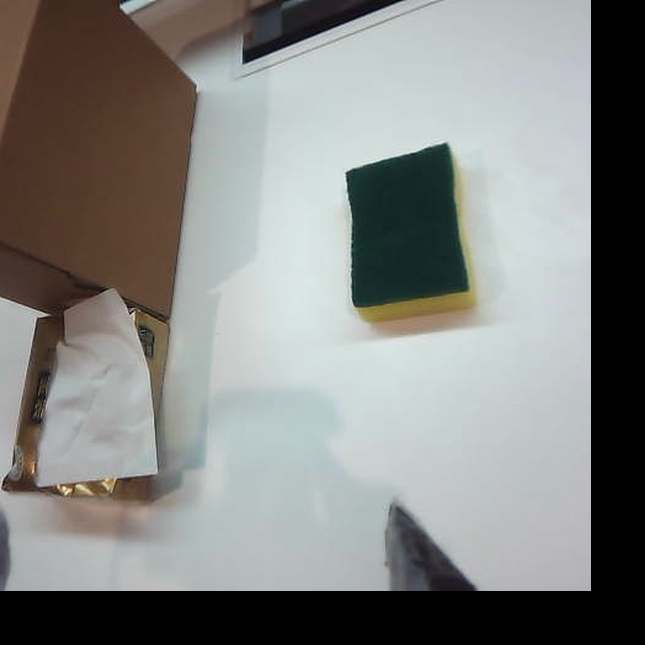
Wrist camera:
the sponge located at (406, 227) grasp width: 6.7 cm
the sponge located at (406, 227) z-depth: 35.3 cm
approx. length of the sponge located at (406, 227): 10.7 cm
